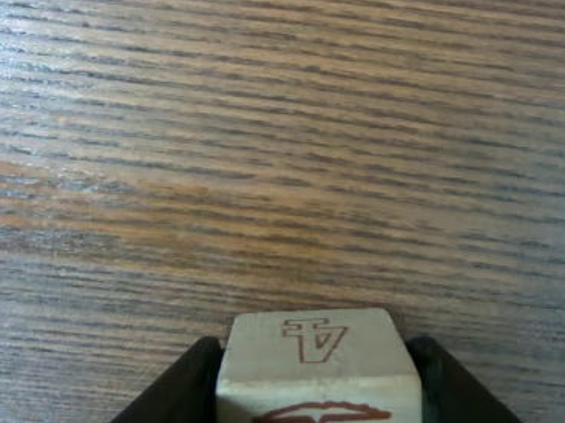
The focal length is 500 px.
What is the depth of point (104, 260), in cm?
9.9
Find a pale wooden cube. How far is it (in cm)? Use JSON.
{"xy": [317, 383], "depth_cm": 7.4}
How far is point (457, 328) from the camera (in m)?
0.105
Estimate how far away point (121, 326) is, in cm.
10.1
